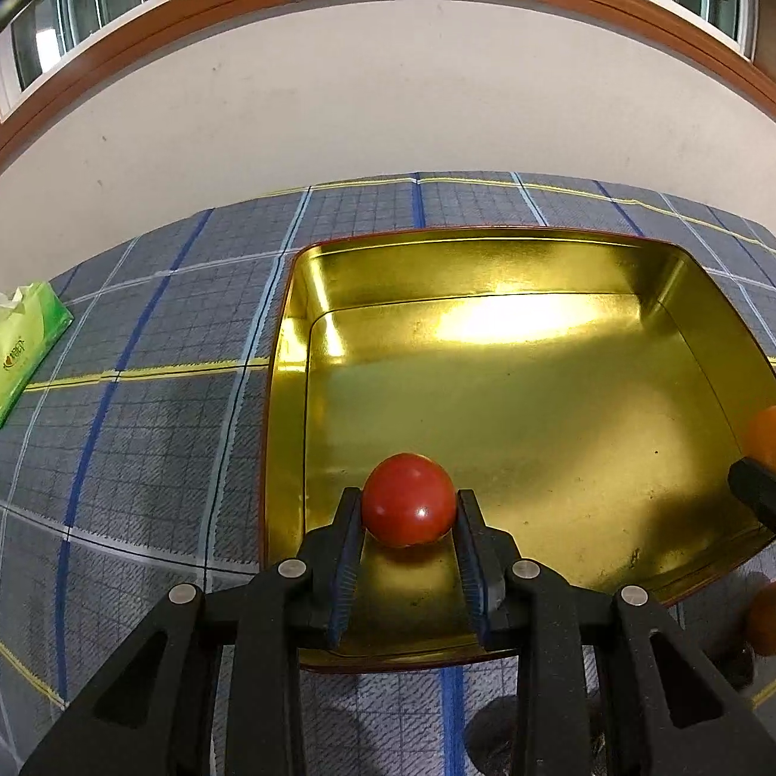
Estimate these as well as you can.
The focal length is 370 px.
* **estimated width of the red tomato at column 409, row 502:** 1.1 in
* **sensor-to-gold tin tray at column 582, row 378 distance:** 6.9 in
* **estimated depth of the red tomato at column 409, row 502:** 4.0 in
